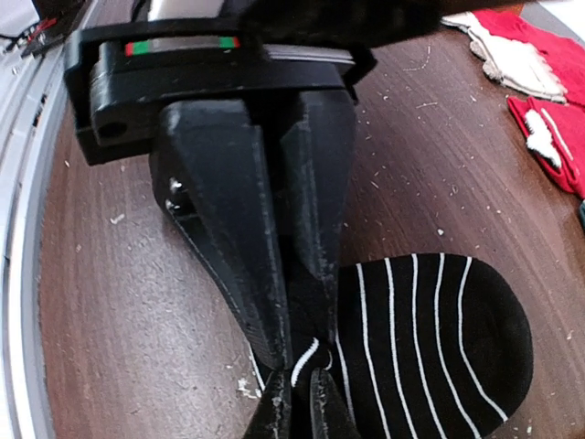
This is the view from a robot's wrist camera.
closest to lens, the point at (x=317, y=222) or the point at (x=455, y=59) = point at (x=317, y=222)
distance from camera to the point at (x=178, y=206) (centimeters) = 10.4
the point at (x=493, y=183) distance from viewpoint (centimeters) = 14.9
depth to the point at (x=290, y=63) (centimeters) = 7.8
